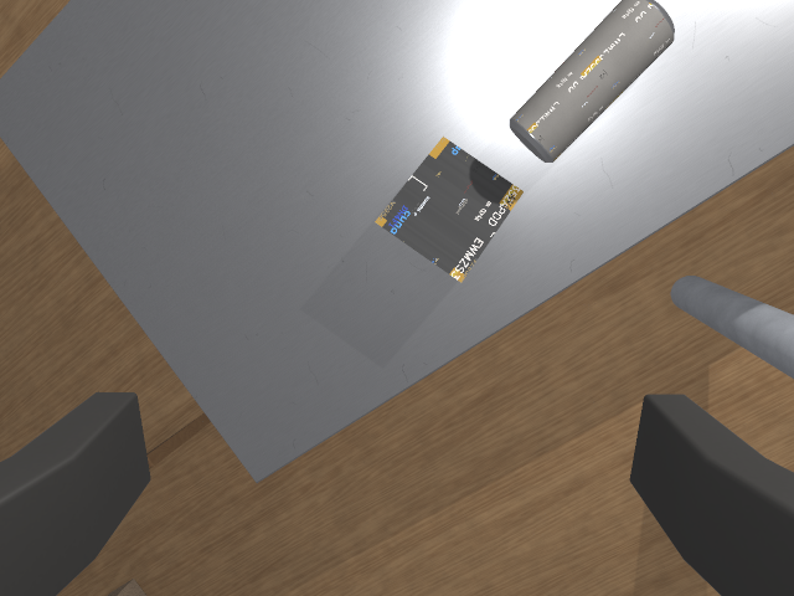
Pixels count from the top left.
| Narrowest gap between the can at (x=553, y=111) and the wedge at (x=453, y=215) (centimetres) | 3.2 |
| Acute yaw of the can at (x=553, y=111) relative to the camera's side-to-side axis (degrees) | 47 |
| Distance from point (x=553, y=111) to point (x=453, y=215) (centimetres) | 11.8 |
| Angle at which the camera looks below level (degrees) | 74 |
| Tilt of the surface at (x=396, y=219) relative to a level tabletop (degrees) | 34 |
